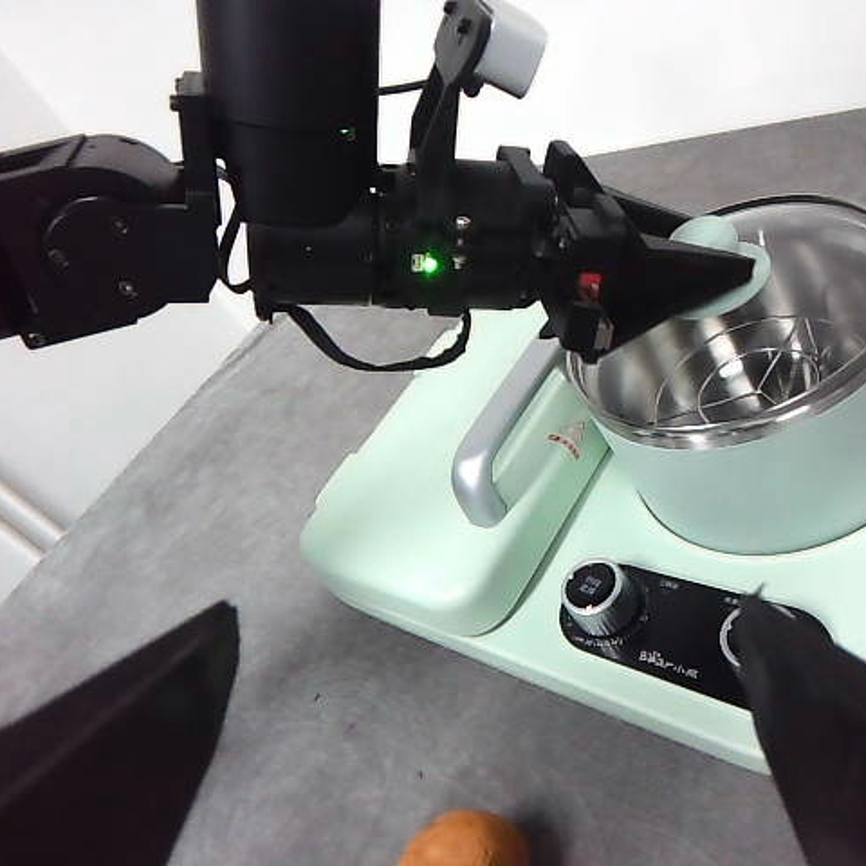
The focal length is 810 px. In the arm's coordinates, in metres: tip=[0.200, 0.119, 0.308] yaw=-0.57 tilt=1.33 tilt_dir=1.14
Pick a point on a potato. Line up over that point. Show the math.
Potato: pixel (464, 841)
Where the gripper would land: below the picture
Error right in the picture ≈ -0.143 m
Error up in the picture ≈ 0.101 m
Picture right, in the arm's axes = (cos(yaw), sin(yaw)) = (cos(-0.57), sin(-0.57)) = (0.842, -0.540)
Picture up, in the arm's axes = (-sin(yaw), cos(yaw)) = (0.540, 0.842)
Move = error right * picture right + error up * picture up = -0.143 * (0.842, -0.540) + 0.101 * (0.540, 0.842) = (-0.066, 0.162) m
Goal = tip + move = (0.200, 0.119) + (-0.066, 0.162) = (0.134, 0.281) m
Distance to move = sqrt((-0.066)^2 + 0.162^2) = 0.175 m
Lined up before the move (within 0.02 m)? 0.175 >= 0.02, so no
